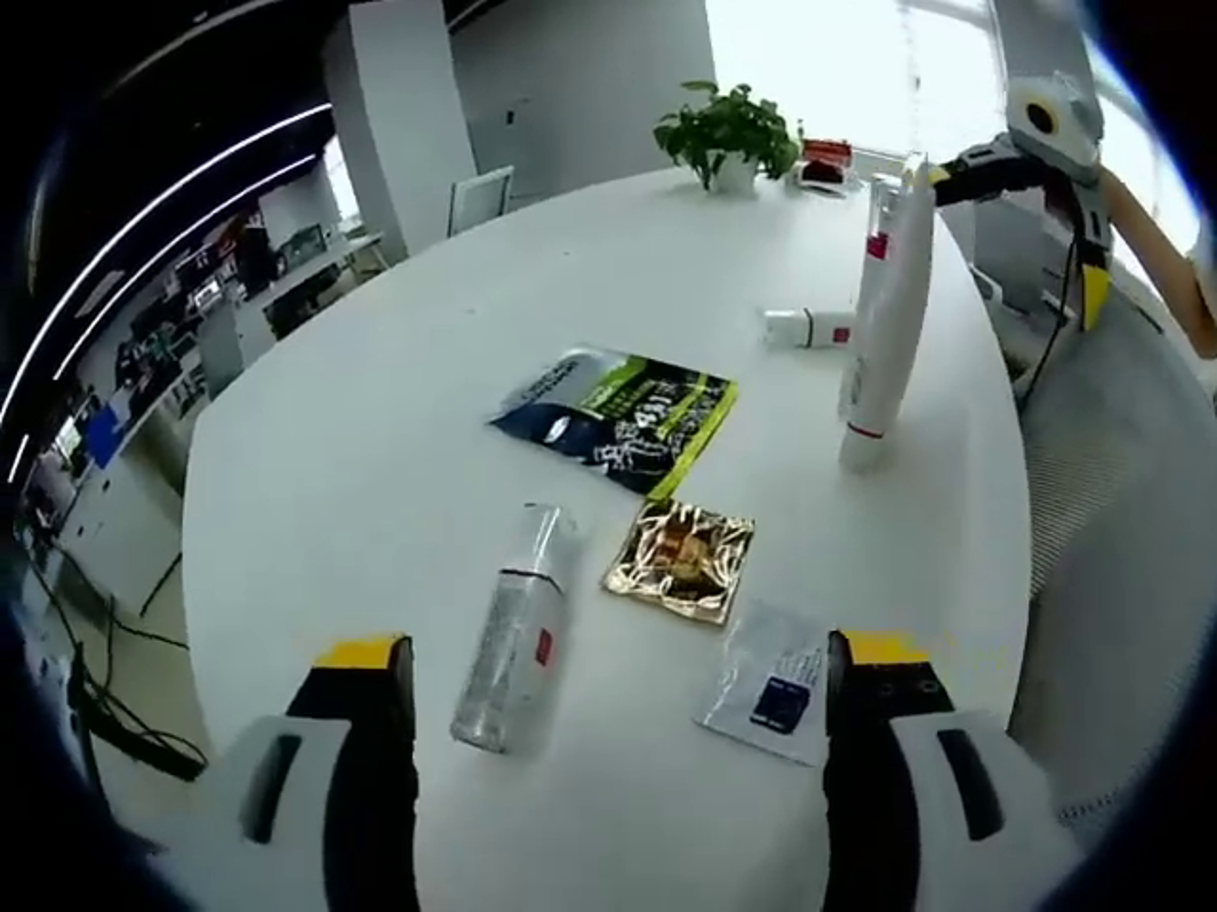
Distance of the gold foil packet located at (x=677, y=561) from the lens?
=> 197 millimetres.
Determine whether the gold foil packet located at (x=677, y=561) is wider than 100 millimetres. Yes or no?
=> No.
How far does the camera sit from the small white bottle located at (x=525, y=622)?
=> 158 millimetres.
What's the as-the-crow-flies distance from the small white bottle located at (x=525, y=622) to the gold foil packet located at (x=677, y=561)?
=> 82 millimetres.
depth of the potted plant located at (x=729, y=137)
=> 713 millimetres.
